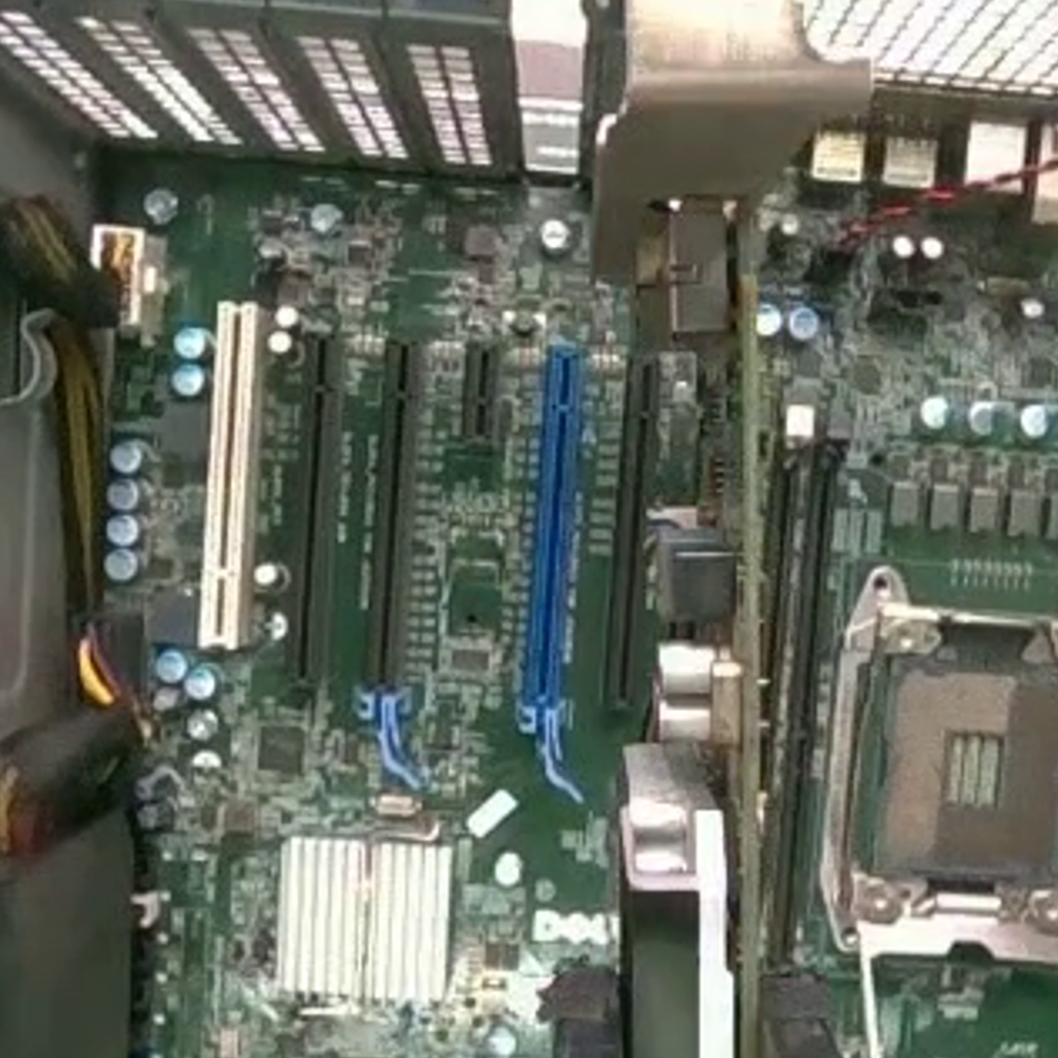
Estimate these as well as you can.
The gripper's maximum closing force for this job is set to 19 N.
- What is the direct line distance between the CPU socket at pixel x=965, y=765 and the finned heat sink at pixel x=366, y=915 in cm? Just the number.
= 16.4
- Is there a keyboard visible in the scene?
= No, there is no keyboard visible.
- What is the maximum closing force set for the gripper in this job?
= The maximum closing force is set to 19 N.
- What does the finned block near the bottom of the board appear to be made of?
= Silver-coloured metal
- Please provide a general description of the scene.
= The photo shows the interior of an opened desktop computer or workstation, with a green circuit board covered in electronic components. Several expansion slots run across the board, including a white one and a blue one, and a processor socket is visible on the right. Bundled cables lie along the left side, and ventilated metal panels are at the top.
